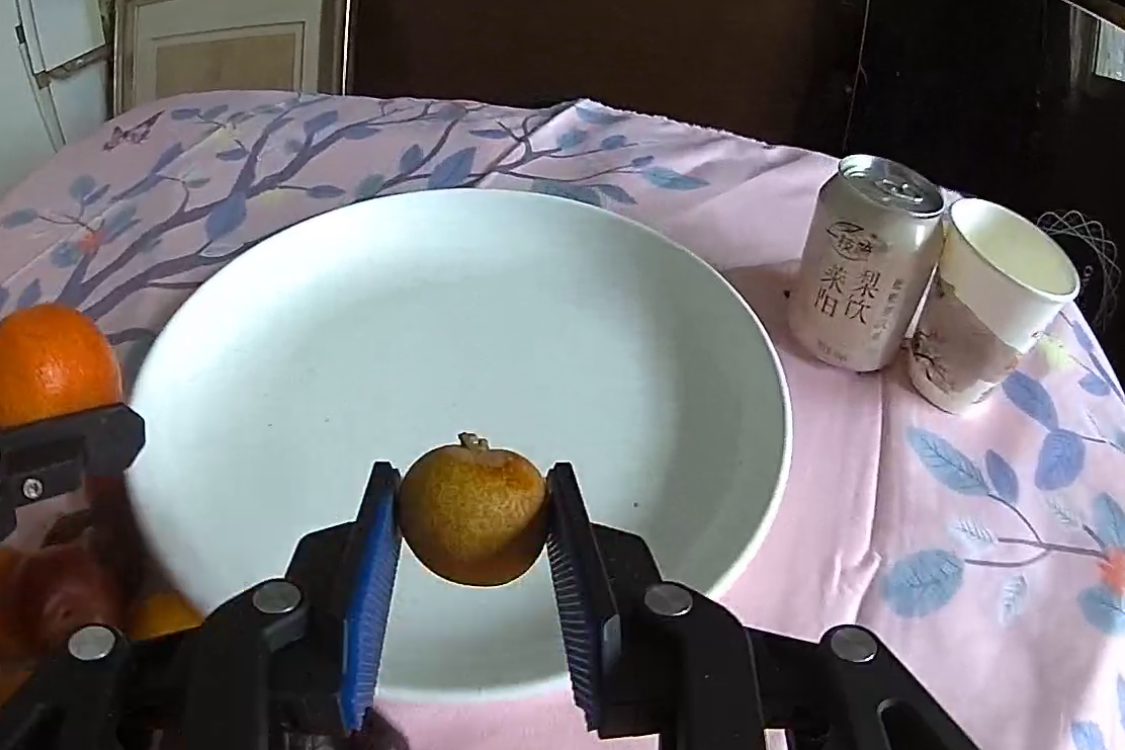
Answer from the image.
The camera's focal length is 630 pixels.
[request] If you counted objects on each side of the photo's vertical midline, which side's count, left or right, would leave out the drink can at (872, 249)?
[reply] left
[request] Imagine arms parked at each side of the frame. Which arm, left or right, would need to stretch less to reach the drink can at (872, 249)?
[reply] right
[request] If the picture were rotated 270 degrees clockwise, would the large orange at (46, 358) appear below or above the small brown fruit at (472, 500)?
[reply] below
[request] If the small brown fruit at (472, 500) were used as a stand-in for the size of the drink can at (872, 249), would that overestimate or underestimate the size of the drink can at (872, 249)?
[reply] underestimate
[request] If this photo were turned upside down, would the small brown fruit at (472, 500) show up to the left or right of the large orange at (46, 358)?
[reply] left
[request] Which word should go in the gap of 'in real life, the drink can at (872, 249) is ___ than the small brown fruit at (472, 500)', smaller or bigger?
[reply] bigger
